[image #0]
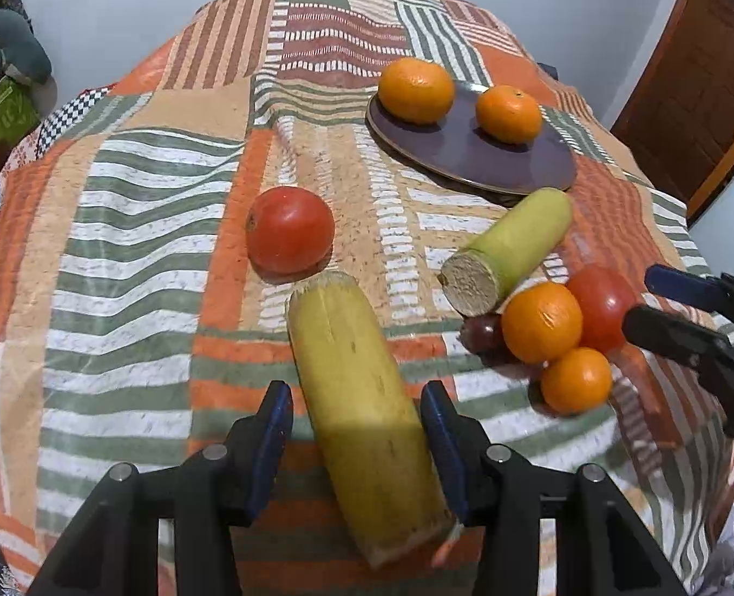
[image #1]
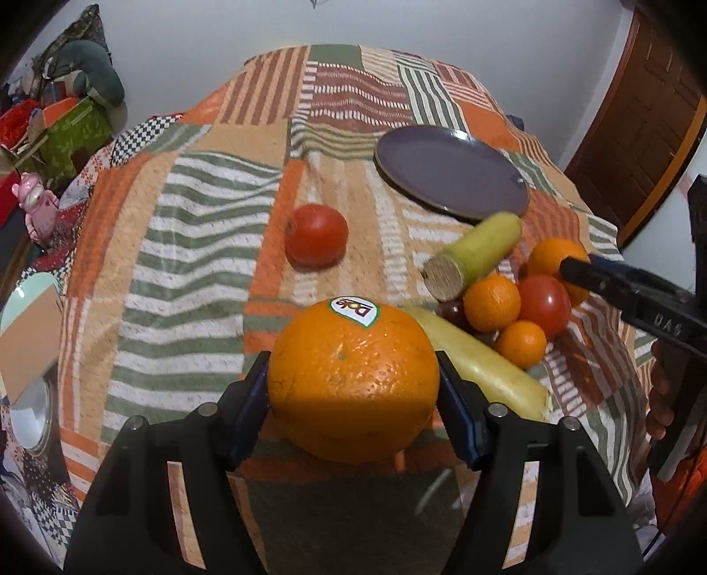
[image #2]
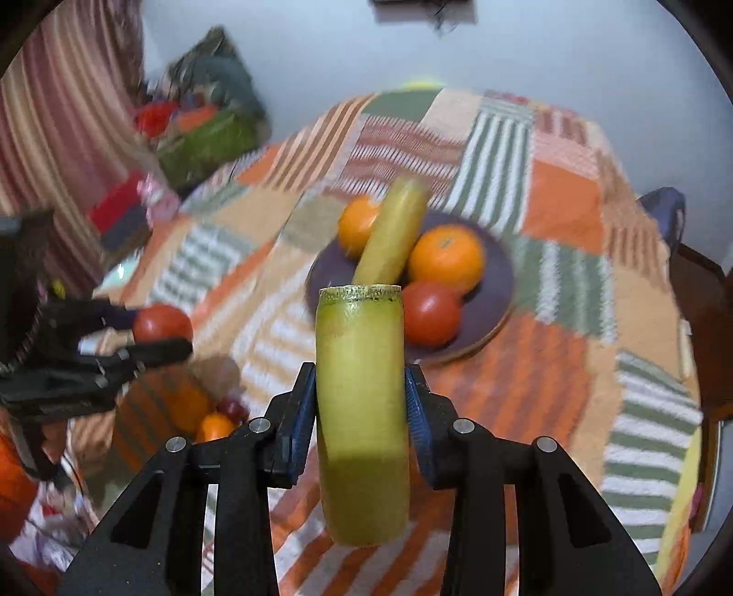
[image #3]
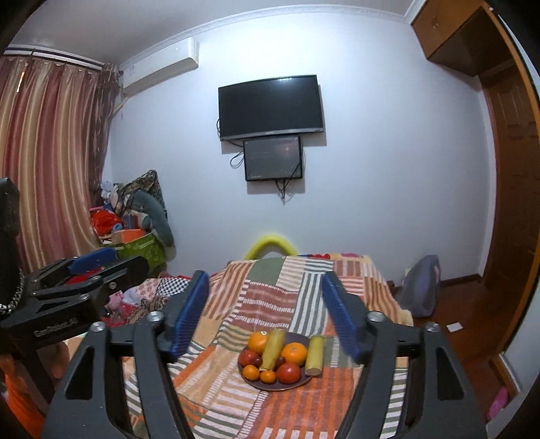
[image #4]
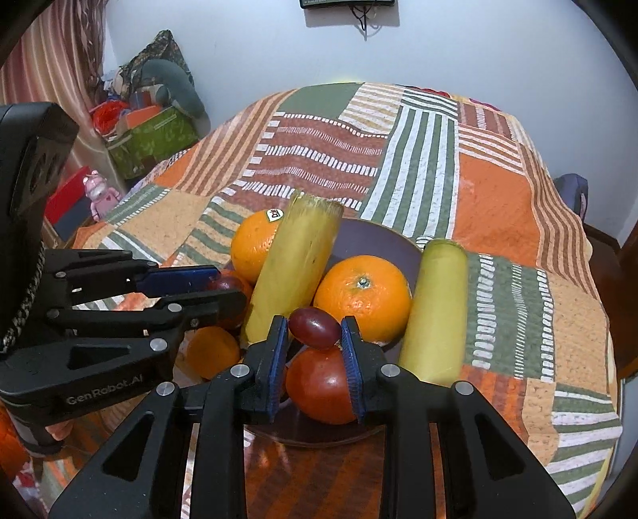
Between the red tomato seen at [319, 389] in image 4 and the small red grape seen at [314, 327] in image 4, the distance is 1.3in.
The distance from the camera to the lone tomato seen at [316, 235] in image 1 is 7.0in.
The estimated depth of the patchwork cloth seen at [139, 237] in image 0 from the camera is 6.8in.
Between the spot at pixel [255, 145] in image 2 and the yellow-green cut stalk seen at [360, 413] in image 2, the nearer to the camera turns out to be the yellow-green cut stalk seen at [360, 413] in image 2.
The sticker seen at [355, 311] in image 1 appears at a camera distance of 3.8in.
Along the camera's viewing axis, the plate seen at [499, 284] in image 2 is 8.5in out.
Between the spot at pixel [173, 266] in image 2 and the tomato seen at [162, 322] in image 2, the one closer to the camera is the tomato seen at [162, 322] in image 2.
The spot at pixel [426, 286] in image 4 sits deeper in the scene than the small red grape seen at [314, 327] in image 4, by 1.0in.
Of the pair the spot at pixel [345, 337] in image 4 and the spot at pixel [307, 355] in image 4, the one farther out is the spot at pixel [307, 355] in image 4.
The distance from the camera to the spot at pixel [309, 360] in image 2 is 8.6in.
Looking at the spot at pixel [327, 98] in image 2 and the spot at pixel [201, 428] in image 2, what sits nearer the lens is the spot at pixel [201, 428] in image 2.
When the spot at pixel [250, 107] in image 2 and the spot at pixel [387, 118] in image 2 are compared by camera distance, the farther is the spot at pixel [250, 107] in image 2.
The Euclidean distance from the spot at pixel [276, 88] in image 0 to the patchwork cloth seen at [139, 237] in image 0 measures 7.6in.
